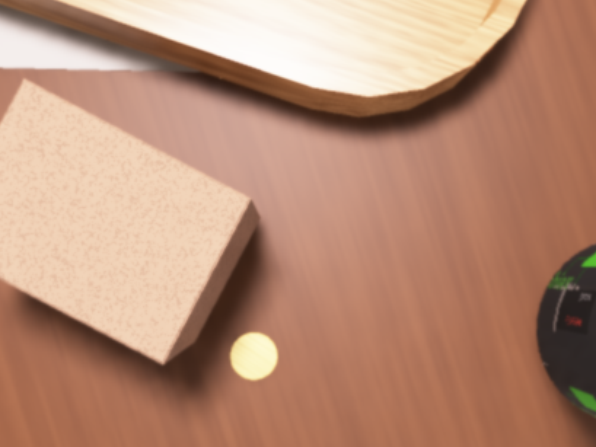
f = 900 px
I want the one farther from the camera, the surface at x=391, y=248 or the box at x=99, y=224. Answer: surface at x=391, y=248
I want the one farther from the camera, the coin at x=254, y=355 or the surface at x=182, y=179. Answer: coin at x=254, y=355
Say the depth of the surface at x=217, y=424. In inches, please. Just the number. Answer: 14.0
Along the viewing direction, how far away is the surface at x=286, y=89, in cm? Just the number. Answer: 34.2
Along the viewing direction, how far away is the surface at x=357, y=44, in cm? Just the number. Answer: 36.2
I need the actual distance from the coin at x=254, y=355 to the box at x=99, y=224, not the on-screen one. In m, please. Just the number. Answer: 0.110
